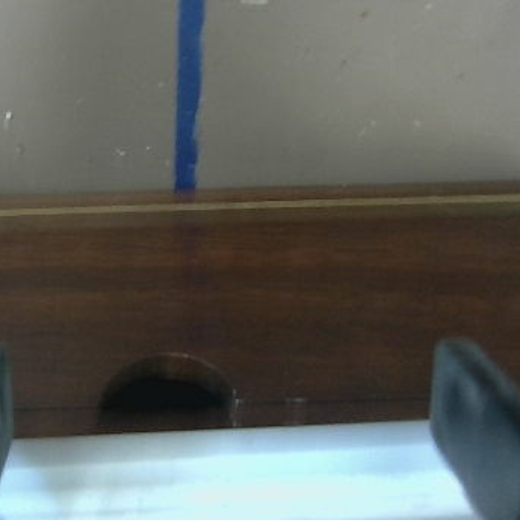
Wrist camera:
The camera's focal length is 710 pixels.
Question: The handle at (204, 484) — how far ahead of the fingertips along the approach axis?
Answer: 3.8cm

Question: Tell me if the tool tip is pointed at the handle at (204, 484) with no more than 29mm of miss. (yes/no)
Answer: no

